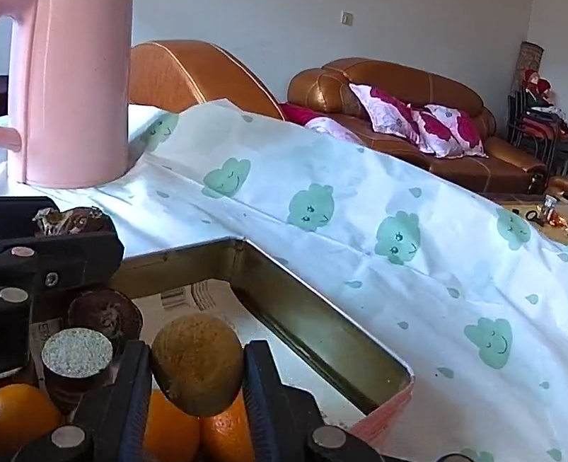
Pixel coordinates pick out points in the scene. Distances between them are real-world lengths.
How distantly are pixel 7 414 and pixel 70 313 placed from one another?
7.3 cm

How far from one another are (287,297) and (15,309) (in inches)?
7.52

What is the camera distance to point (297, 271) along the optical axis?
0.35m

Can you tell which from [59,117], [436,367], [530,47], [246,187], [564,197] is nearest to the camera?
[436,367]

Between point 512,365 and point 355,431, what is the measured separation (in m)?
0.20

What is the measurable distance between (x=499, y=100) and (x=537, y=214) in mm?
2728

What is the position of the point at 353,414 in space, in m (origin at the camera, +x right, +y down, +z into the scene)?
(0.040, 0.097, 0.217)

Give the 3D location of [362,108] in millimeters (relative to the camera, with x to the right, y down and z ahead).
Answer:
(498, -736, 2558)

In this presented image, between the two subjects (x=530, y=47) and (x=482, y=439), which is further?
(x=530, y=47)

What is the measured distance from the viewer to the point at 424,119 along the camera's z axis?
8.913 feet

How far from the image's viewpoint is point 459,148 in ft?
9.18

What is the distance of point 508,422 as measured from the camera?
23.5cm

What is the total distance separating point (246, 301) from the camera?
28.8 centimetres

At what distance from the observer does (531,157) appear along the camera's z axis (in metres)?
3.29

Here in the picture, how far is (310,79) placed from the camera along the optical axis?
8.721 ft

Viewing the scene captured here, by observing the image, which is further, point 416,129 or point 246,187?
point 416,129

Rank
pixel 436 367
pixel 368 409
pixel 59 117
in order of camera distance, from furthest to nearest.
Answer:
pixel 59 117 → pixel 436 367 → pixel 368 409

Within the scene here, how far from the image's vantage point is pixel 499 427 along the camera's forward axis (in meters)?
0.23

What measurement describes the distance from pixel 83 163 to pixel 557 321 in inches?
19.33

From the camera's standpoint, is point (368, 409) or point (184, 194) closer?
point (368, 409)

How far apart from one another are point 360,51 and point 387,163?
9.262 feet

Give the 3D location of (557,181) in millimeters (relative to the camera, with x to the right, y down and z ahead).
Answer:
(2265, -402, 3018)

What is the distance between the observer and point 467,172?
2583 millimetres
